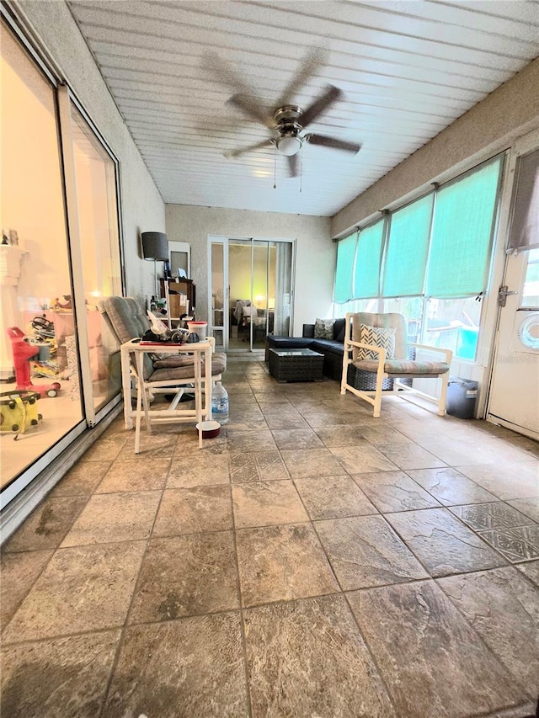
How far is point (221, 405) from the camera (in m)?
2.48
